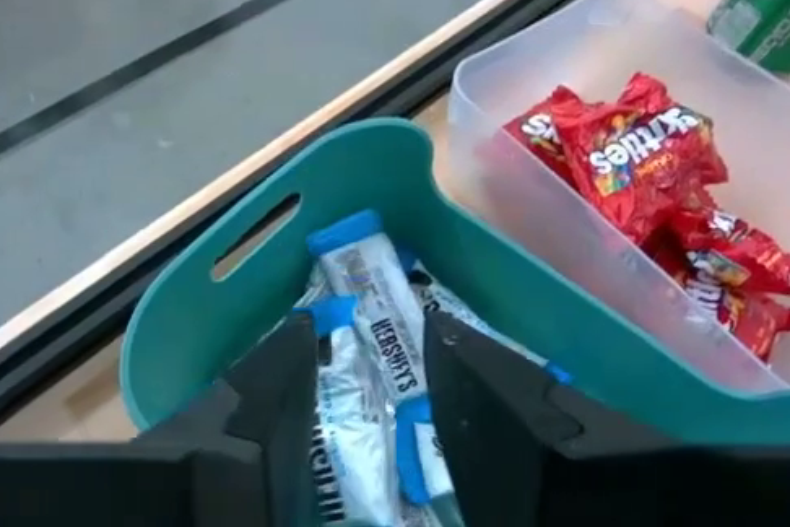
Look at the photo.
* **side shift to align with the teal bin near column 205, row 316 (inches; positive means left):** +2
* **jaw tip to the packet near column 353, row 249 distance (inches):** 5
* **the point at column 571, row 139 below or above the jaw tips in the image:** above
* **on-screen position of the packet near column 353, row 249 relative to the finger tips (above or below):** above
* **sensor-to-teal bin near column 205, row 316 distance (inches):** 8
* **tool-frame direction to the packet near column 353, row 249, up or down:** down
